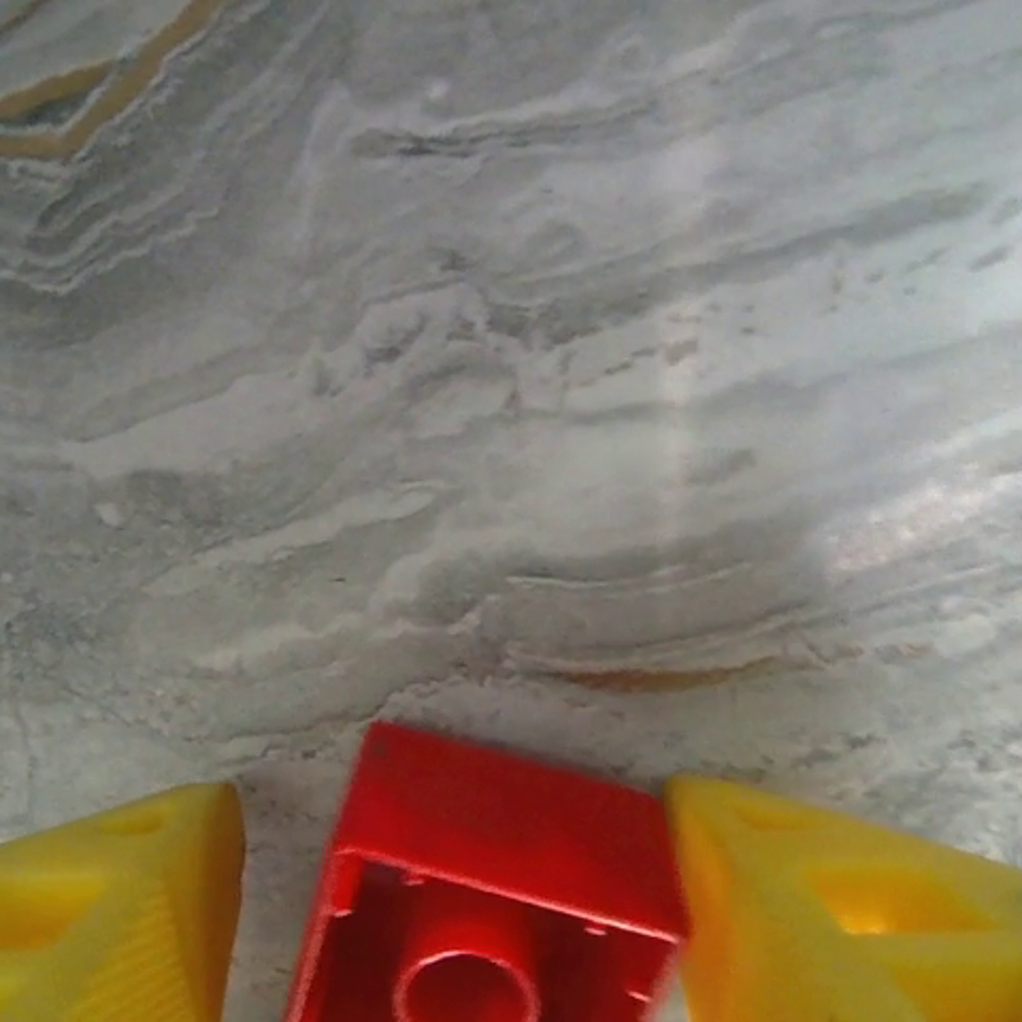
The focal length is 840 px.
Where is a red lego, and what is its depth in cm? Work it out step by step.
Position in the image: (501, 888)
Edges: (325, 868), (673, 958)
Apparent span = √((673 - 325)² + (958 - 868)²) = 359 px
True span ≈ 3.2 cm
Depth = focal length × true span / apparent span = 840 × 3.2 / 359 = 7.5 cm
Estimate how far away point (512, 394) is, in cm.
8.1
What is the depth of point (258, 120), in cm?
7.6
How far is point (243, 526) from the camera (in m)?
0.088
